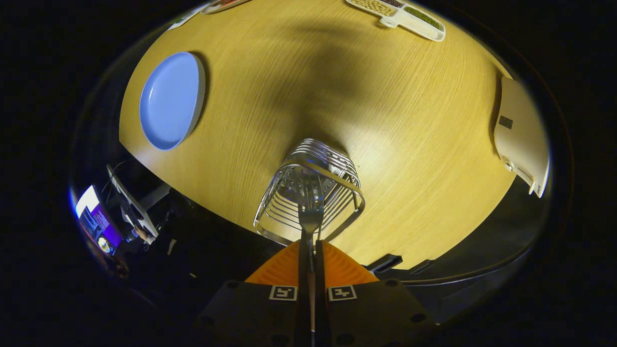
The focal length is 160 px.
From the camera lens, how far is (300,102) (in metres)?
0.176

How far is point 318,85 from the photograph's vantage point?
163mm

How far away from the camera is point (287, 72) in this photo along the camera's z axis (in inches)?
6.22

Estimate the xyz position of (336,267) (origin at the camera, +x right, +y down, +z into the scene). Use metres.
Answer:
(0.018, 0.070, 0.089)

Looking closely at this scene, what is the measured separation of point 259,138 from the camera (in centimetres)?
20.8

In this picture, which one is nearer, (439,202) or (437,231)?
(439,202)

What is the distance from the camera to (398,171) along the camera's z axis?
195 millimetres

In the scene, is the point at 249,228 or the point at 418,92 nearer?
the point at 418,92

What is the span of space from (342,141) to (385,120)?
2.35 inches

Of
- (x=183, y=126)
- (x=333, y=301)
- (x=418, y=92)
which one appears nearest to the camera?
(x=333, y=301)

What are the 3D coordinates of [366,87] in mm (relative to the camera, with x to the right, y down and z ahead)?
(64, -112, 153)

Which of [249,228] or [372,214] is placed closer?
[372,214]

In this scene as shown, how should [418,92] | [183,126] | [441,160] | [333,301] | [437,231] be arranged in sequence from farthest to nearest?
[437,231] → [183,126] → [441,160] → [418,92] → [333,301]

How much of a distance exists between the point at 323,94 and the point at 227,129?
0.141 meters

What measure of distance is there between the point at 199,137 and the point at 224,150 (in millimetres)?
58

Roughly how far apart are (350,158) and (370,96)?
9.1 centimetres

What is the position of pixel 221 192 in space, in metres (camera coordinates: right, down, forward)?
(-0.159, 0.038, 0.272)

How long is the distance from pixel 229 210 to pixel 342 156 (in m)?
0.247

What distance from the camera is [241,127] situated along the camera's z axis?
7.99 inches

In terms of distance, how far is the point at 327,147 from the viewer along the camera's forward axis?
18.5 centimetres

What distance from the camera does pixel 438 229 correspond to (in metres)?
0.235

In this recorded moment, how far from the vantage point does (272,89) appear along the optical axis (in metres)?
0.172

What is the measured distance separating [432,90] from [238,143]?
27.2 centimetres
